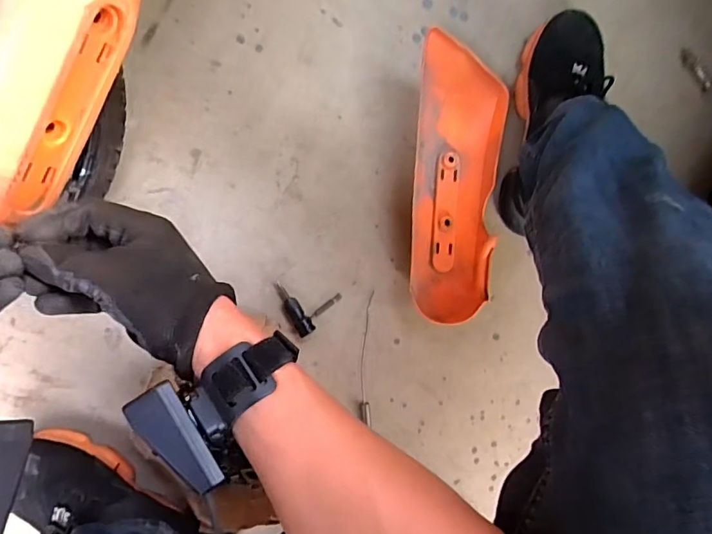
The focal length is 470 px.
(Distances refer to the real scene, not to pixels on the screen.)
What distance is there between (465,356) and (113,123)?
0.502 meters

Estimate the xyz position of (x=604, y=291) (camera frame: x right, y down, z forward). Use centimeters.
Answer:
(13.9, 1.4, 26.1)

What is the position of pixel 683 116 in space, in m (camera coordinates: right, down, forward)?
(0.466, -0.214, 0.661)

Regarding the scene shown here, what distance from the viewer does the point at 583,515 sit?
0.216 meters

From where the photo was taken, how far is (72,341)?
0.550 m

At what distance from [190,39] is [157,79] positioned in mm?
64

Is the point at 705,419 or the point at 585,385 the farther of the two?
the point at 585,385

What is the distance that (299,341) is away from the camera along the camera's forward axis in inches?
22.90

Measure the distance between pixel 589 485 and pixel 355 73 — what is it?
1.716ft

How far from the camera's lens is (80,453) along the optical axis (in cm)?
52.8

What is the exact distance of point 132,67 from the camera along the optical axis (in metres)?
0.555

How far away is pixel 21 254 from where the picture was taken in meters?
0.286

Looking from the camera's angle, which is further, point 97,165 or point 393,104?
point 393,104

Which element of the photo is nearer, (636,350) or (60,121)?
(636,350)

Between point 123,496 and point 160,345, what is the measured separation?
1.044 ft

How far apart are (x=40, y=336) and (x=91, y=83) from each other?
0.366m

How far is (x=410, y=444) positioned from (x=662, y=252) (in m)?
0.433

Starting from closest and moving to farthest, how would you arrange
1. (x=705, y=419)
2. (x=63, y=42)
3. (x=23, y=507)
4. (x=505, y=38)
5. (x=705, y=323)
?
(x=705, y=419) < (x=705, y=323) < (x=63, y=42) < (x=23, y=507) < (x=505, y=38)

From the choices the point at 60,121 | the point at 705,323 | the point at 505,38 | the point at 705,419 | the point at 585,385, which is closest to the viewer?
the point at 705,419

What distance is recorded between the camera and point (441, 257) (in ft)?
1.972

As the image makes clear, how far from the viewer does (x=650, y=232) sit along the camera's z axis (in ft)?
0.899

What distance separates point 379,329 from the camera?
1.947 ft

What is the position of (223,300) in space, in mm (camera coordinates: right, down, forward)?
(-85, 21, 297)
